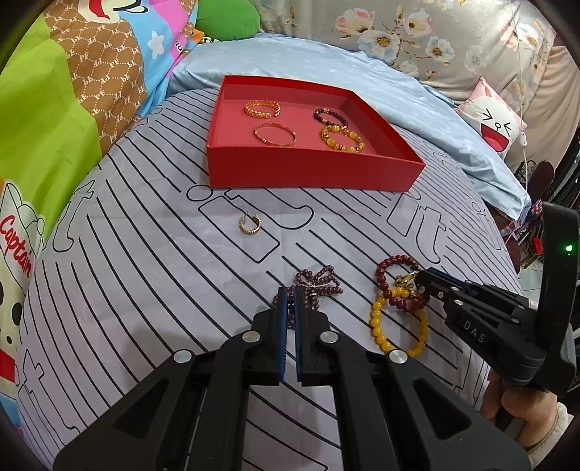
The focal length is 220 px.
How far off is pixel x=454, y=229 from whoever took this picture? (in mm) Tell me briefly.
The camera is separated from pixel x=454, y=229 by 245 mm.
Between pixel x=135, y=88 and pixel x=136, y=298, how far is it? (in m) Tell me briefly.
In the real scene, pixel x=136, y=298 and pixel x=135, y=88 are separated by 0.329 m, point to point.
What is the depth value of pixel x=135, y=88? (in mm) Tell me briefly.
The z-distance from the camera to pixel x=135, y=88 is 233 mm.
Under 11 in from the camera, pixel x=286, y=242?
yep
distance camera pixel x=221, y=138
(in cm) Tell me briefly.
Along the camera's viewing axis, pixel x=221, y=138 is 25.2 cm out.
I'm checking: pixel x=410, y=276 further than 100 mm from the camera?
yep
